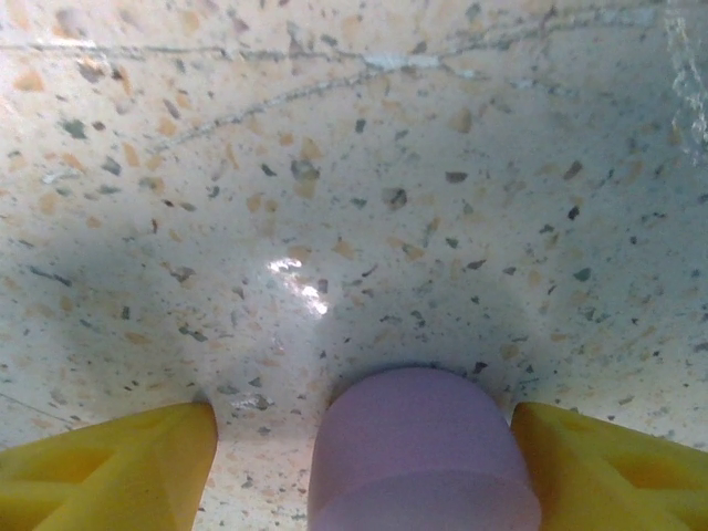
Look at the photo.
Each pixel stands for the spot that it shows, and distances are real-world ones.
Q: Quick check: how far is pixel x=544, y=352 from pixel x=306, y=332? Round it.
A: Approximately 5 cm.
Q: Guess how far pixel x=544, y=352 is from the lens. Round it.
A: I'd estimate 8 cm.
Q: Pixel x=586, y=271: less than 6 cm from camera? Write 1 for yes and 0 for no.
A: 0
